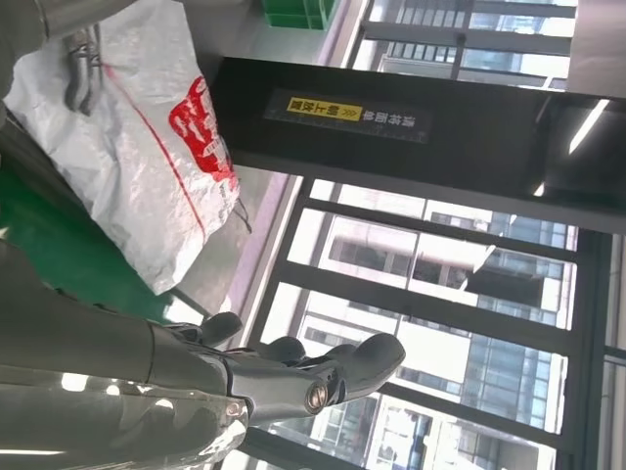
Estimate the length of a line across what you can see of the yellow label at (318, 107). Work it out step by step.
Physical size ≈ 9.1 cm
Edge pixels: (288, 103), (361, 114)
Apparent size = √((361 - 288)² + (114 - 103)²) = 74 px
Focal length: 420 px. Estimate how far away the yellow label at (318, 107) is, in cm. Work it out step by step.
Depth = focal length · physical size / apparent size = 420 · 9.1 / 74 = 51.6 cm
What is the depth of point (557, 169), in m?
0.427
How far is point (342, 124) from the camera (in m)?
0.501
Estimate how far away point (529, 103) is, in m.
0.461
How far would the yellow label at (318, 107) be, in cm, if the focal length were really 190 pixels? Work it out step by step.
Depth = focal length · physical size / apparent size = 190 · 9.1 / 74 = 23.4 cm
